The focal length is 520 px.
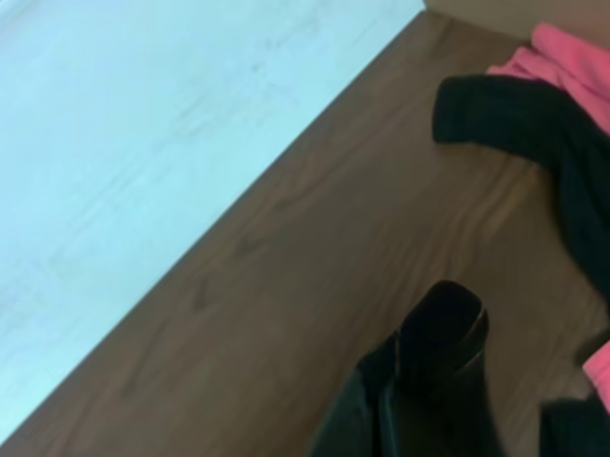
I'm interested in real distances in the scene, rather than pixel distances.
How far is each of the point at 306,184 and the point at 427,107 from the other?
0.196m

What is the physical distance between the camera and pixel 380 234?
0.622 metres

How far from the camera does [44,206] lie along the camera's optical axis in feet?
2.054

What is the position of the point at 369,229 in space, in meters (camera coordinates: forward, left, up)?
(0.635, -0.080, -0.001)

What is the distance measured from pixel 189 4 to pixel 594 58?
0.454m

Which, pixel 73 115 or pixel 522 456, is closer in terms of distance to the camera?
pixel 522 456

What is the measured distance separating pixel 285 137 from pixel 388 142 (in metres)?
0.158

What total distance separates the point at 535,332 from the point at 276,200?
39.4 centimetres

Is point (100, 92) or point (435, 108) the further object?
point (435, 108)

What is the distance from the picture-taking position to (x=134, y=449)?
64.3 cm

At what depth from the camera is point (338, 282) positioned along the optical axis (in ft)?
2.026

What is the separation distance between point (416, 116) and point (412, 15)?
0.201 meters

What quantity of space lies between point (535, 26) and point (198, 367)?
0.595 meters

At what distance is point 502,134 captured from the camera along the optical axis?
0.581 m

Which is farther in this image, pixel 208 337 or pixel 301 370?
pixel 208 337

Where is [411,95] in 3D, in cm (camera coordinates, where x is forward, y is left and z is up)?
(71.4, -15.0, 18.6)

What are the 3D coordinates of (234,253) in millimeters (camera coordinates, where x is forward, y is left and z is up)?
(727, 92, -33)

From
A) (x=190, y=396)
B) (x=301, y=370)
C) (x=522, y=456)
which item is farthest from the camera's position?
(x=190, y=396)

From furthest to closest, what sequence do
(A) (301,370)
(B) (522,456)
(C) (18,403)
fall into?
(C) (18,403)
(A) (301,370)
(B) (522,456)

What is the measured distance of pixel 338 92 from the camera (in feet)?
2.555

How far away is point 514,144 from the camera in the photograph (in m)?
0.574

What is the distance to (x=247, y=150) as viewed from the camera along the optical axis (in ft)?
2.426

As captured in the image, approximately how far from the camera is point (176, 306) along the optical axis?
0.728 meters
